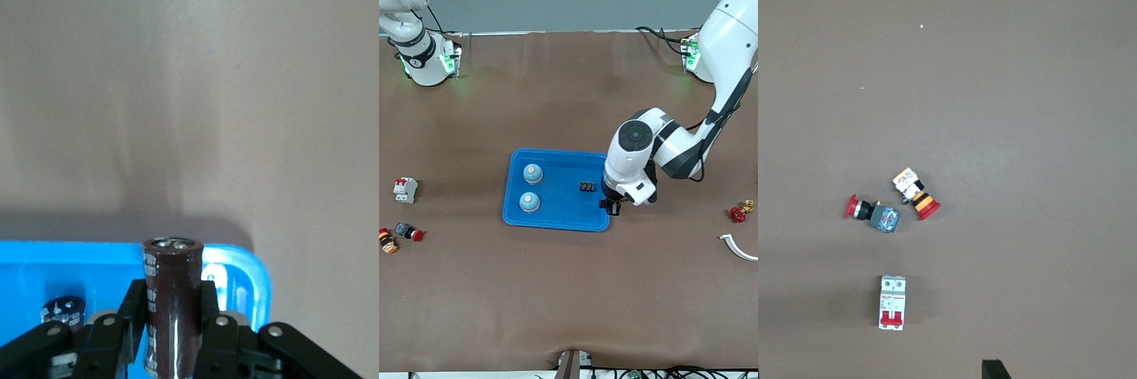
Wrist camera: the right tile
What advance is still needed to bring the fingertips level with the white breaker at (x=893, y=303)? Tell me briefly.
The white breaker at (x=893, y=303): 14.4 inches.
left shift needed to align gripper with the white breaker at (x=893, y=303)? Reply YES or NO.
NO
